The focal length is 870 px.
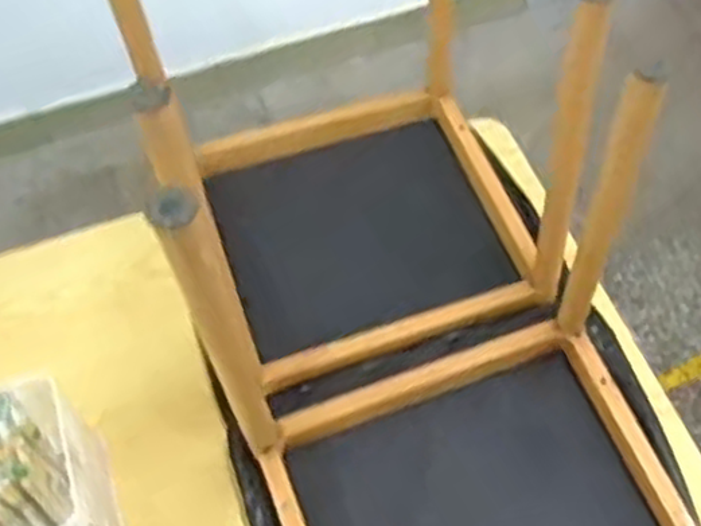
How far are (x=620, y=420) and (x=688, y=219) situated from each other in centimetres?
109.4

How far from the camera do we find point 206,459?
0.823 metres

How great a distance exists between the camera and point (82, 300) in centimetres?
97.4

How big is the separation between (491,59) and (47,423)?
160.2 cm

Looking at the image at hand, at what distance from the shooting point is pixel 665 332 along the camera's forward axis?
1637mm

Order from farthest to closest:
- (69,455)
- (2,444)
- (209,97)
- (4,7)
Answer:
(209,97), (4,7), (69,455), (2,444)

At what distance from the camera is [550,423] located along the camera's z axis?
31.08 inches

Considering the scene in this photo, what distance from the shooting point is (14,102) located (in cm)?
191.8

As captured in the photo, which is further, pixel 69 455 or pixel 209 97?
pixel 209 97

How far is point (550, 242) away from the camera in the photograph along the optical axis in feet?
2.751

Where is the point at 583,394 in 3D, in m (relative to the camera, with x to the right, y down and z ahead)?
(0.223, 0.126, 0.812)

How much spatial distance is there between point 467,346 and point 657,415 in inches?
8.01

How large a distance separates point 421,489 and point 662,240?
115.0cm

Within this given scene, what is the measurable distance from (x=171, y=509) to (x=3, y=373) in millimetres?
251

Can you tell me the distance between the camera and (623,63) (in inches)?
76.27

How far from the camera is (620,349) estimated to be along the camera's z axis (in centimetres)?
86.3

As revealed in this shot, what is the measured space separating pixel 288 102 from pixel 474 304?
1.243 meters

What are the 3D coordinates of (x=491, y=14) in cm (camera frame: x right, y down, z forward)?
(33.8, -59.2, 208.0)

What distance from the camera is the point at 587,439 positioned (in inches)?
31.05

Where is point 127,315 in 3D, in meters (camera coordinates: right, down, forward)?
(-0.231, 0.056, 0.960)

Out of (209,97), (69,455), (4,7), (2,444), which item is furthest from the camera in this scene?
(209,97)

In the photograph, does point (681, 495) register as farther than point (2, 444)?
Yes

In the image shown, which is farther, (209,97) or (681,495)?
(209,97)
